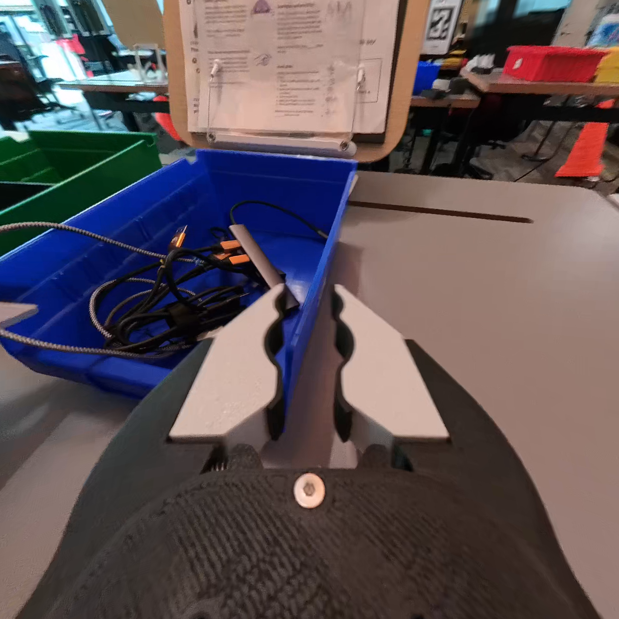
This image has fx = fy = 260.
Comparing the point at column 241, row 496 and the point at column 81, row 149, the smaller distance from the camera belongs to the point at column 241, row 496.
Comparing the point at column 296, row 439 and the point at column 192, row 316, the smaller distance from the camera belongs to the point at column 296, row 439.
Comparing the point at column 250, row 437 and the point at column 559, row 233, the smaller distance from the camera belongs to the point at column 250, row 437.
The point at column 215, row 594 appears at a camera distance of 3.8 centimetres.
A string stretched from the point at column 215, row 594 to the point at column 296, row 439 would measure 16.4 centimetres.
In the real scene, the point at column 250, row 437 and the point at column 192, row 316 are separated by 18.6 centimetres, point to point.
